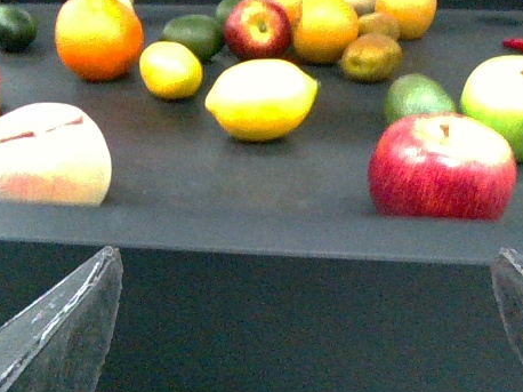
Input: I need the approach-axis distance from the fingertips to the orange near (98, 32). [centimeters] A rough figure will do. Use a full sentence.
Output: The remaining forward travel before the fingers are even with the orange near (98, 32) is 41 centimeters.
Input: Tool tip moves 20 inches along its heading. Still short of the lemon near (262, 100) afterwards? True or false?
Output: false
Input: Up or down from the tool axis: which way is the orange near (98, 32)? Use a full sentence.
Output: In the end effector's frame, the vertical direction toward the orange near (98, 32) is down.
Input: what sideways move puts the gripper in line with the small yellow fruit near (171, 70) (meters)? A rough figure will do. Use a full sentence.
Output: The arm's lateral step to align the jaws with the small yellow fruit near (171, 70) is 0.10 meters to the left.
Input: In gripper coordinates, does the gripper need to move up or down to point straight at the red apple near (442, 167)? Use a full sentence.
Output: In gripper coordinates, the vertical direction toward the red apple near (442, 167) is down.
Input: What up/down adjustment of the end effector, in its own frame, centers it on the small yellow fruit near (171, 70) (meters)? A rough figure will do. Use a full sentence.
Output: For the arm to point straight at the small yellow fruit near (171, 70), its up/down shift in the end effector's frame is 0.07 meters down.
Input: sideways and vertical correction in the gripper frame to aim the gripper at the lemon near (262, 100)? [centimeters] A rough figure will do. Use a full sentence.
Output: To line the gripper up with the lemon near (262, 100) in its own frame, it should move 1 centimeter to the left and 7 centimeters down.
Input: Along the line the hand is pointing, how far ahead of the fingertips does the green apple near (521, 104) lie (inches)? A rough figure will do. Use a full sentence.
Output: The gripper's remaining advance to be level with the green apple near (521, 104) is 9 inches.
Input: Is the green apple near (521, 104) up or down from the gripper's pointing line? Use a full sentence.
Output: For pointing at the green apple near (521, 104), the required vertical shift in the gripper's frame is down.
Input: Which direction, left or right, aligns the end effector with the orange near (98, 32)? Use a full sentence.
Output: Aligning the TCP with the orange near (98, 32) requires a shift to the left.
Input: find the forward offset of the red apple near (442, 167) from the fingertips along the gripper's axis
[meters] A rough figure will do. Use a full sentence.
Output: Along the gripper's pointing direction, the red apple near (442, 167) lies ahead of the fingertips by 0.13 meters.
